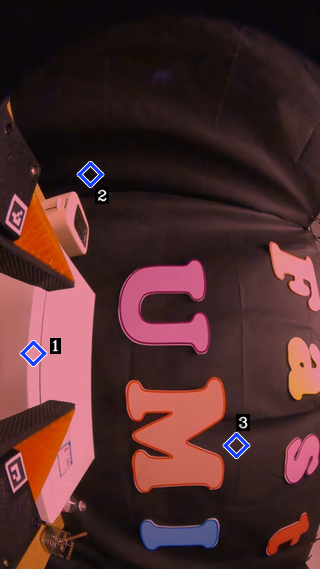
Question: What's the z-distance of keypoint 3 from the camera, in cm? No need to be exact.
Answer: 49cm

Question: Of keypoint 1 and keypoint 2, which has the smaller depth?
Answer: keypoint 1

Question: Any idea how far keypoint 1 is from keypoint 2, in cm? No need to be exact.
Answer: 71cm

